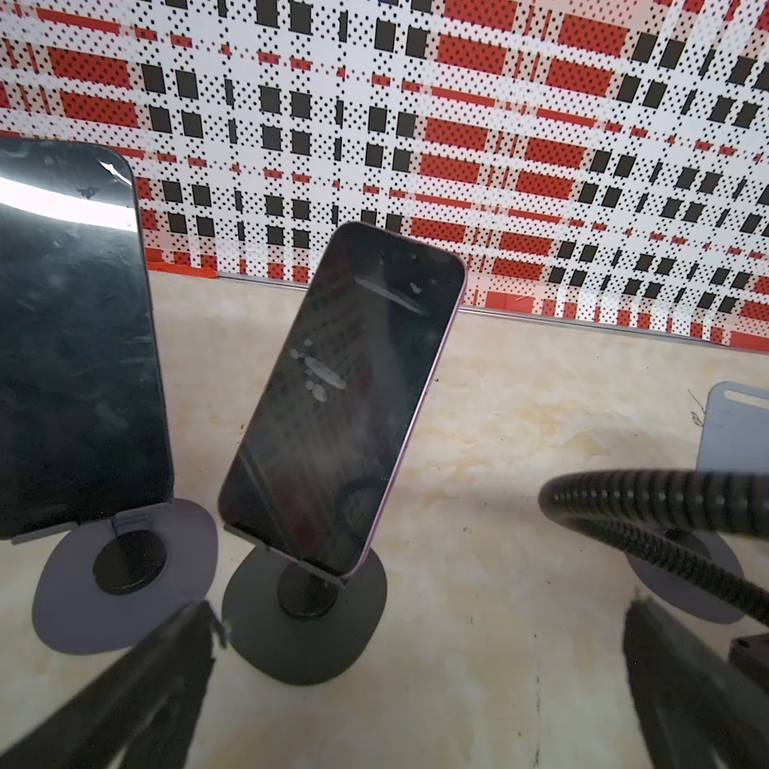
Which is the farther of the black phone at x=22, y=209 and the purple-edged phone at x=313, y=471 from the gripper's fingertips?
The black phone.
Across the image, toward the grey round-based stand at x=134, y=564, which way does the purple-edged phone at x=313, y=471 need to go? Left or right?
Left.
From what you can see on screen, is the grey round-based stand at x=134, y=564 up or down from the black phone at x=22, y=209?
Down.
